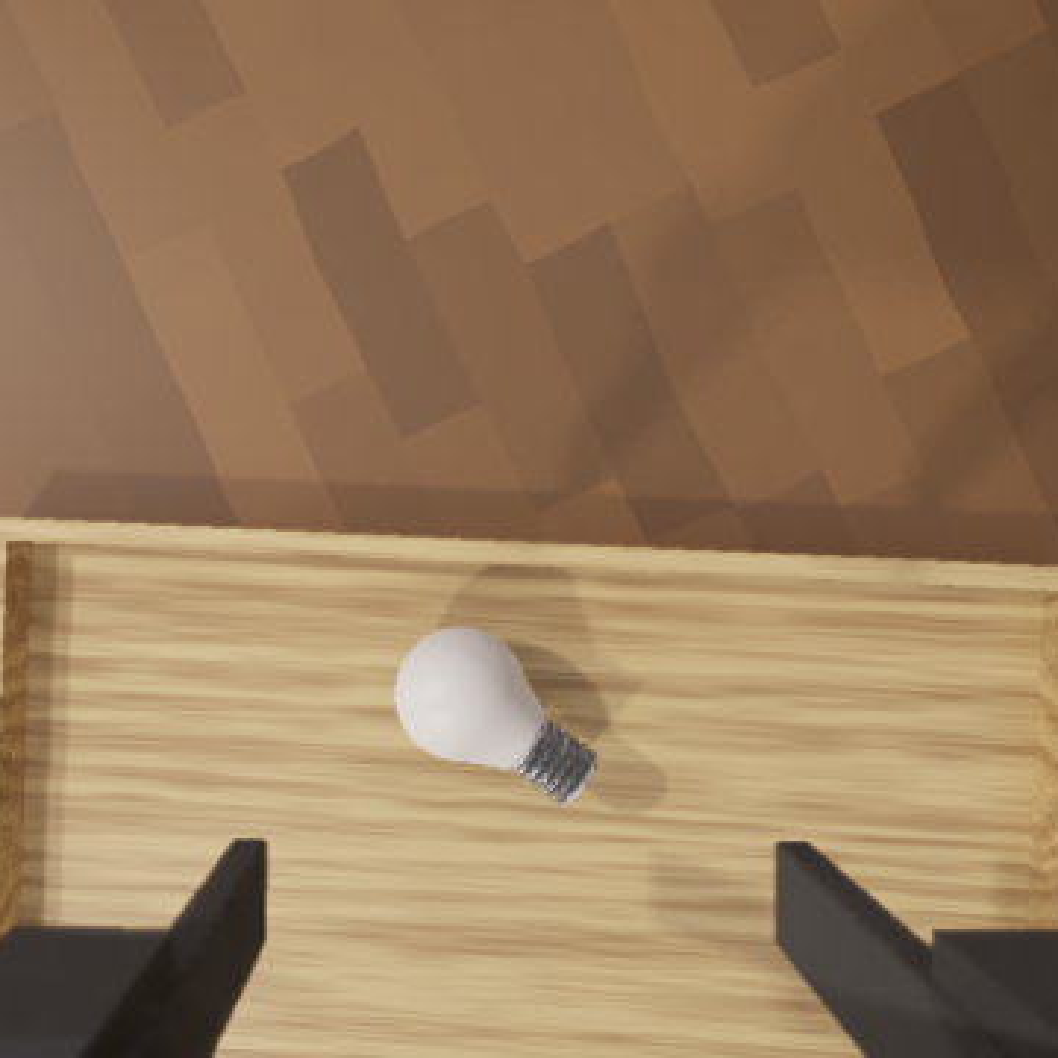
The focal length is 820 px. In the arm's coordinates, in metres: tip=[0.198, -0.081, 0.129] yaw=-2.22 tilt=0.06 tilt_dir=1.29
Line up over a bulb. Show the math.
Bulb: pixel (486, 712)
Going straight down, the gripper lands at: (513, 750)
Error right in the image ≈ -0.006 m
Error up in the image ≈ 0.014 m
Image right, in the arm's axes = (cos(yaw), sin(yaw)) = (cos(-2.22), sin(-2.22)) = (-0.605, -0.797)
Image up, in the arm's axes = (-sin(yaw), cos(yaw)) = (0.797, -0.605)
Move = error right × image right + error up × image up = -0.006 × (-0.605, -0.797) + 0.014 × (0.797, -0.605) = (0.015, -0.004) m
New position = tip + move = (0.198, -0.081) + (0.015, -0.004) = (0.213, -0.085) m
Distance to move = √(0.015² + (-0.004)²) = 0.016 m
Lined up already (within 0.02 m)? 0.016 < 0.02, so yes
